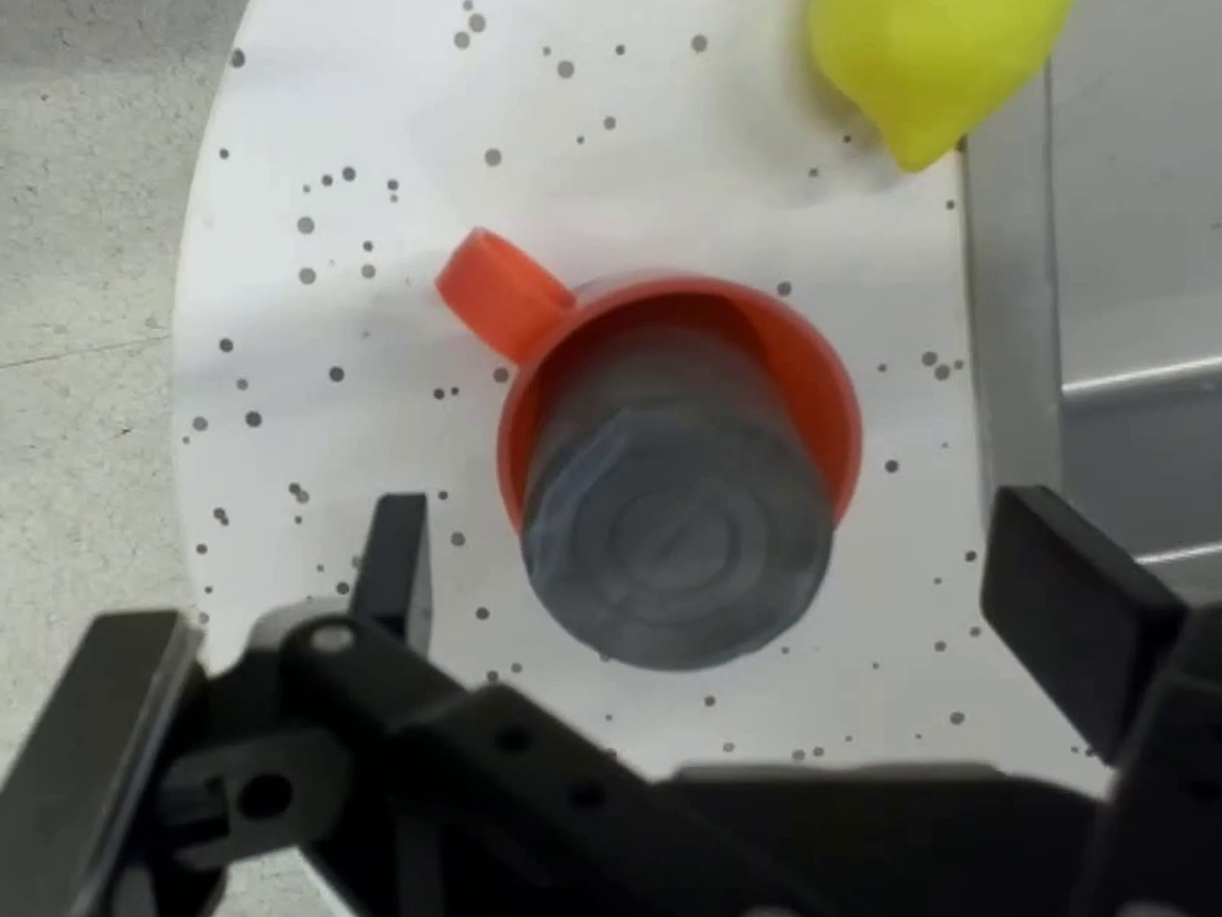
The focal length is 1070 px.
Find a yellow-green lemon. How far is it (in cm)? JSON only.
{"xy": [936, 9], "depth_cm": 15.3}
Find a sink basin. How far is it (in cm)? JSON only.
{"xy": [1014, 323], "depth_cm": 20.4}
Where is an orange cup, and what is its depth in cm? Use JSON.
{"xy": [818, 374], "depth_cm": 16.9}
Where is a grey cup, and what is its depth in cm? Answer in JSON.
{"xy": [672, 536], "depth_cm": 14.4}
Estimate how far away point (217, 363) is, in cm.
21.0
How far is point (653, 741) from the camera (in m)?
0.24
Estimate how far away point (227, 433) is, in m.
0.21
